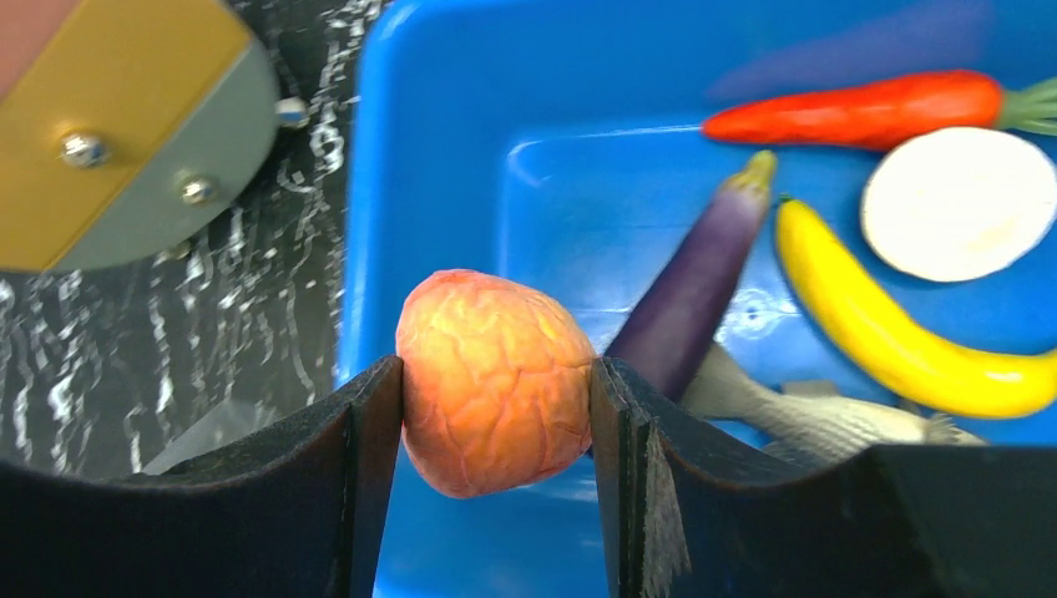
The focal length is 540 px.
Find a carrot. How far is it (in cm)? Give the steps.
Location: (868, 117)
Endpoints: (877, 83), (883, 150)
Size in pixels = sqrt((883 - 877)^2 + (150 - 83)^2) = 67 px
True size: about 3.5 cm
Distance = focal length * true size / size in pixels = 540 * 3.5 / 67 = 28.2 cm
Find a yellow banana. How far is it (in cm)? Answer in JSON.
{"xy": [974, 383], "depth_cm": 25.4}
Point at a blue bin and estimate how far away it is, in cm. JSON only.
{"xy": [537, 168], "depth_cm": 36.8}
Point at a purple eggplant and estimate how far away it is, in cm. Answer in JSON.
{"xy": [662, 341], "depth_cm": 29.0}
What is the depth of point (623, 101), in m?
0.331
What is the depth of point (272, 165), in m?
0.441
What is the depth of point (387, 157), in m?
0.270
